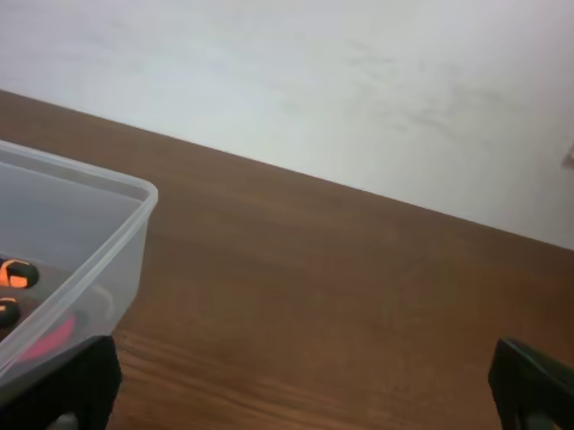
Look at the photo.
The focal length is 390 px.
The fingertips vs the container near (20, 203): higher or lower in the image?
Lower.

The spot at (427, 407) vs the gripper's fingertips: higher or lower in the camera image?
Lower.

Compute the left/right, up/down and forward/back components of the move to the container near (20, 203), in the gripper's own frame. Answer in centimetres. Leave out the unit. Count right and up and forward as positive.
-21.8, -4.5, 20.1

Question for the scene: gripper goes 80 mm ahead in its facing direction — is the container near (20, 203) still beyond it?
Yes.

